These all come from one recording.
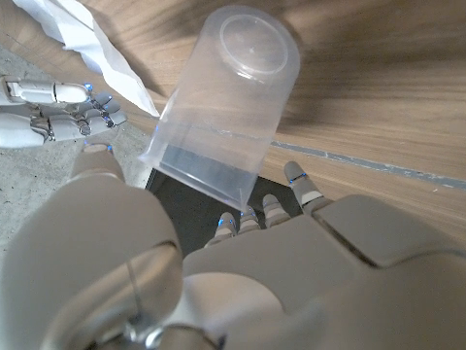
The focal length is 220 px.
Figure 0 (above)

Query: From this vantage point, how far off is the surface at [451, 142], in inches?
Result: Around 6.1 in
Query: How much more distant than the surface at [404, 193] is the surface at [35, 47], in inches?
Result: Around 5.4 in
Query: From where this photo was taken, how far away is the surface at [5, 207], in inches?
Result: Around 24.9 in
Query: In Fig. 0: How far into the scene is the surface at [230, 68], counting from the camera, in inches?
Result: Around 4.7 in
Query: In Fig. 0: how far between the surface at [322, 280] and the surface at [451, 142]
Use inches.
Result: Around 6.2 in
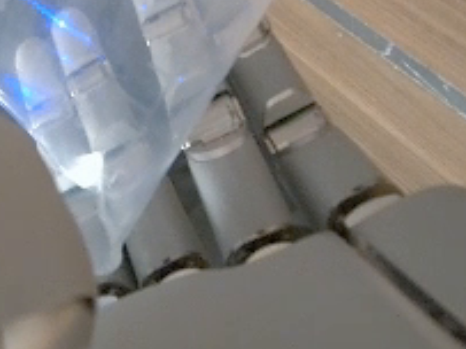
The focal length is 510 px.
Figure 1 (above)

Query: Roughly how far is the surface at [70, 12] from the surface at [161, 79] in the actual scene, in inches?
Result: Around 1.0 in
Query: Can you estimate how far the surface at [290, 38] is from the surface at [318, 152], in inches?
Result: Around 8.8 in
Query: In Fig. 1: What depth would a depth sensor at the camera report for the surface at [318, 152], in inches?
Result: Around 4.8 in
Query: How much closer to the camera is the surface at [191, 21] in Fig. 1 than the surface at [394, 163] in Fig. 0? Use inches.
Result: 3.9 in
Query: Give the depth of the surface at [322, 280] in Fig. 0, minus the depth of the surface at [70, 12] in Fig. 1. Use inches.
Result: -2.2 in
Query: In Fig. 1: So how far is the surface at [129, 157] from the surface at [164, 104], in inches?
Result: Around 0.5 in
